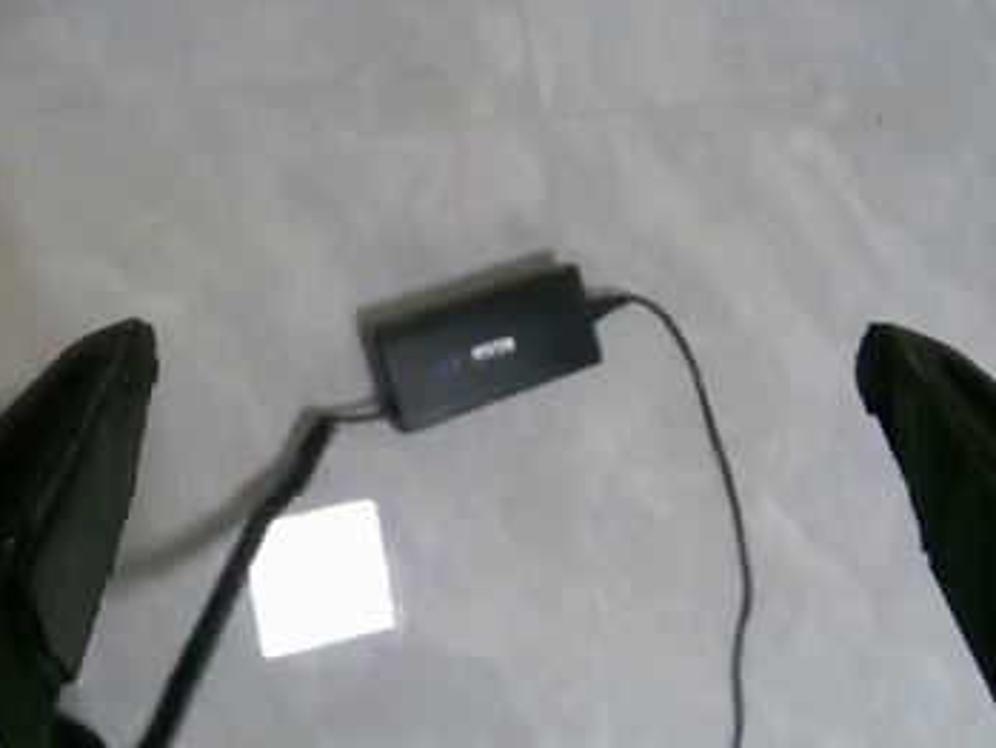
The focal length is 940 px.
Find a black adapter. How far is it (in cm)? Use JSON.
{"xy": [489, 341], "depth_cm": 81.7}
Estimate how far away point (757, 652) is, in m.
1.00
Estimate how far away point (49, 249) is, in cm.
74.9
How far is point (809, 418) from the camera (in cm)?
99.7
